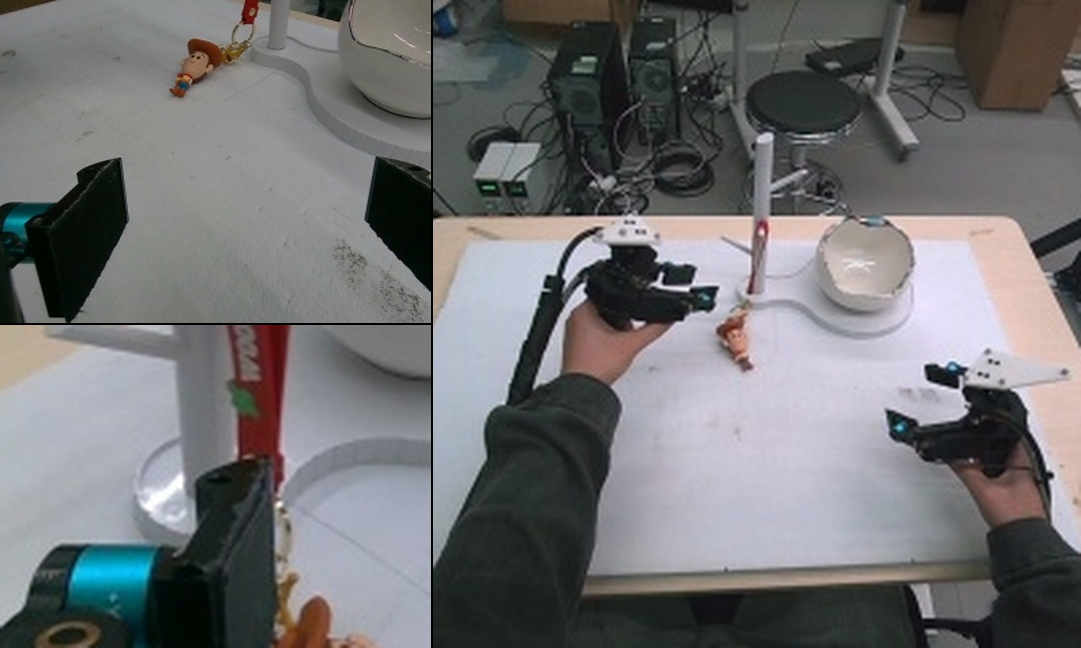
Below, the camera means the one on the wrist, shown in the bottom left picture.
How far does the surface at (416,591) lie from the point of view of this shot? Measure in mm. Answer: 261 millimetres.
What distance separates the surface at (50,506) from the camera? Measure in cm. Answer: 29.5 centimetres.
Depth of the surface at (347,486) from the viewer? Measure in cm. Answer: 29.8 centimetres.
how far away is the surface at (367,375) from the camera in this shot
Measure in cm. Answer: 32.8 centimetres.
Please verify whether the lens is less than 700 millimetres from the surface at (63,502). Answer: Yes.
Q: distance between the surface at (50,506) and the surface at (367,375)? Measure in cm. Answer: 15.1 centimetres.
